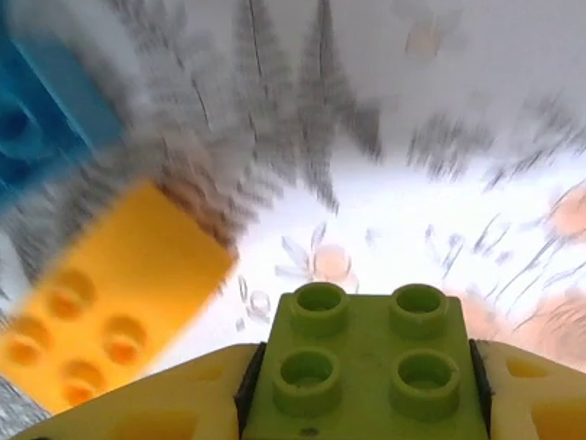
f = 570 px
Operator: Planning a pinch grasp: is the orange brick @ 109,304 narrower than the 2 cm finger gap?
Robot: no
Operator: How long would the orange brick @ 109,304 be if I held it up to a ruler? Use a full sentence.
Robot: The real-world length of the orange brick @ 109,304 comes to approximately 5.6 cm.
Operator: Between the orange brick @ 109,304 and the lime green brick @ 369,427, what's closest to the camera? Use a full sentence.
Robot: In this photo, of the orange brick @ 109,304 and the lime green brick @ 369,427, the one closer to the camera is the lime green brick.
